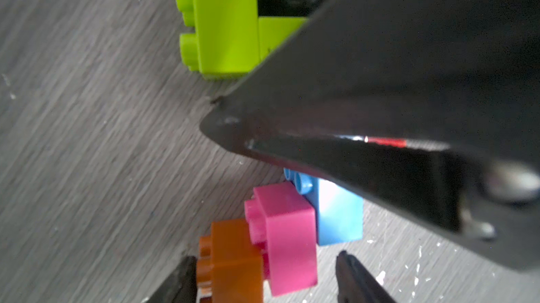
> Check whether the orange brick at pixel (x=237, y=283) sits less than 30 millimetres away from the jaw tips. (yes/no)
Yes
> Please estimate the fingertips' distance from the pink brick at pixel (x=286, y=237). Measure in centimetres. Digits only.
2.4
